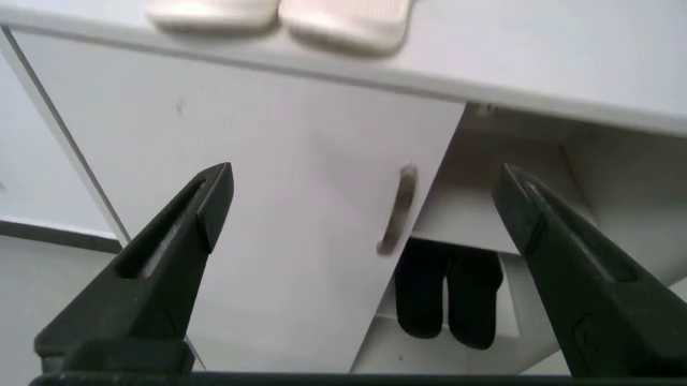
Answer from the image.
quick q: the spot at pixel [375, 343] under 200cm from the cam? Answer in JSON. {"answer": true}
